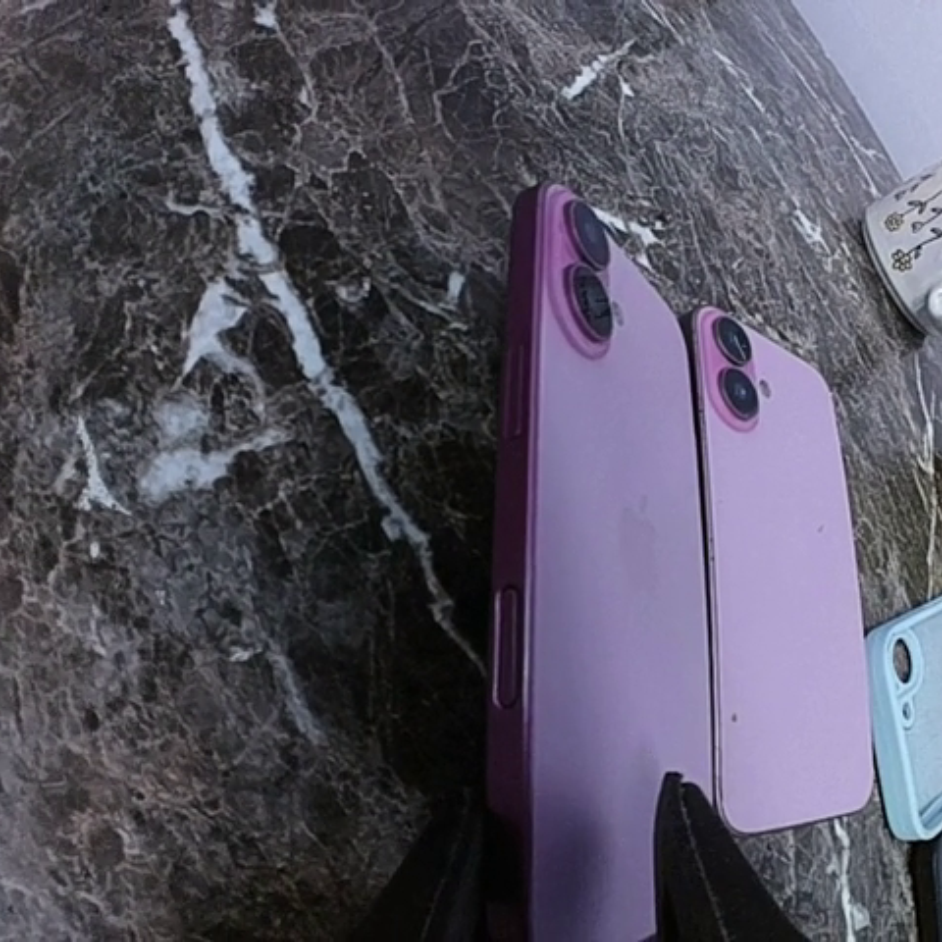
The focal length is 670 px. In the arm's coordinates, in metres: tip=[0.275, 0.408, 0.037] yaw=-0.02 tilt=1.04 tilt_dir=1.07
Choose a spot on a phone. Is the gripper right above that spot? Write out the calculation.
Phone: pixel (793, 760)
Going straight down, the gripper lands at: (574, 813)
Gap right in the image ≈ 0.083 m
Gap up in the image ≈ 0.006 m
Image right, in the arm's axes = (cos(yaw), sin(yaw)) = (cos(-0.02), sin(-0.02)) = (1.000, -0.020)
Image up, in the arm's axes = (-sin(yaw), cos(yaw)) = (0.020, 1.000)
Move = gap right × image right + gap up × image up = 0.083 × (1.000, -0.020) + 0.006 × (0.020, 1.000) = (0.083, 0.004) m
New position = tip + move = (0.275, 0.408) + (0.083, 0.004) = (0.358, 0.412) m
Distance to move = √(0.083² + 0.004²) = 0.083 m
Lined up (within 0.02 m)? 0.083 ≥ 0.02, so no
